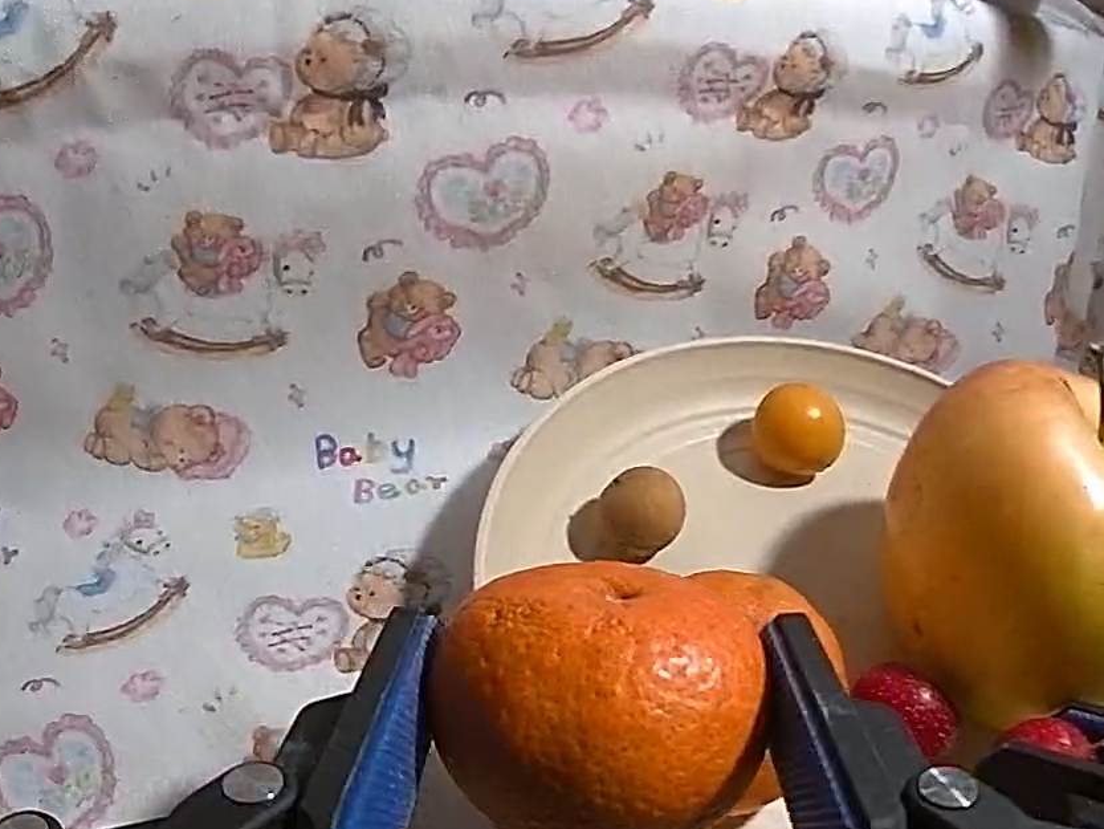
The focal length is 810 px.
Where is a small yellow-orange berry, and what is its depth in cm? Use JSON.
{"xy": [799, 429], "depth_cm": 23.6}
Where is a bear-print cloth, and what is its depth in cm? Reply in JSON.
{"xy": [62, 277], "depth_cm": 17.3}
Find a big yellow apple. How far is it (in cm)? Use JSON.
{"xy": [1045, 545], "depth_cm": 14.6}
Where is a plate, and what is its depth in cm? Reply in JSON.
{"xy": [700, 411], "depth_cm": 25.3}
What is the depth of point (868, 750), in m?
0.084
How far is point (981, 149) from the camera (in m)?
0.273
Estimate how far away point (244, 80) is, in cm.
16.6
